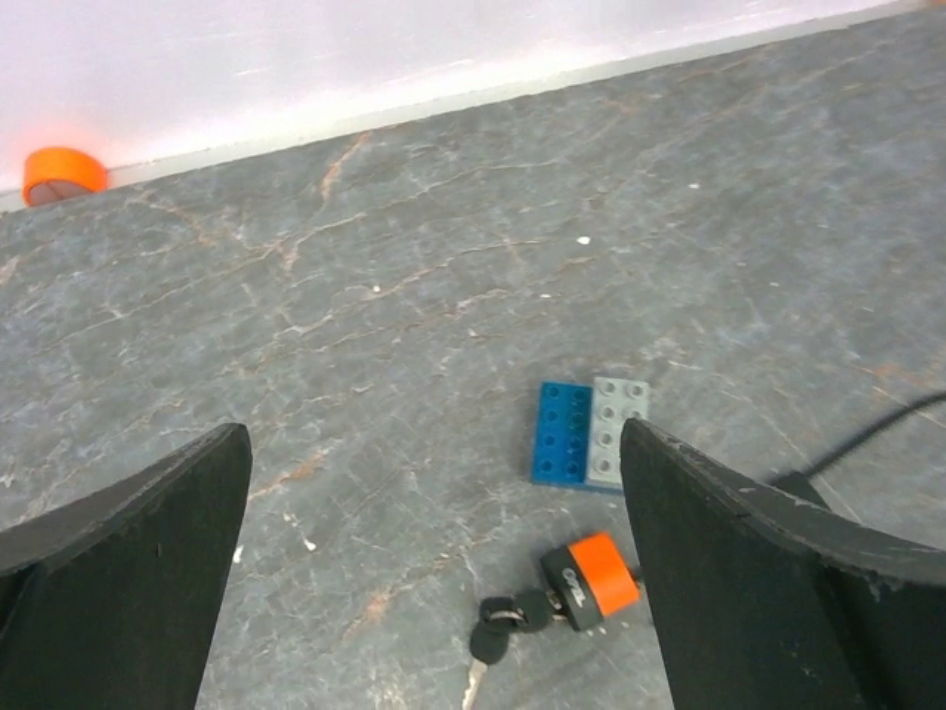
How far should the jaws open to grab the small lock?
A: 4.4 cm
B: 2.9 cm
Answer: A
What distance separates the small lock from the camera?
A: 36.2 cm
B: 21.3 cm
Answer: A
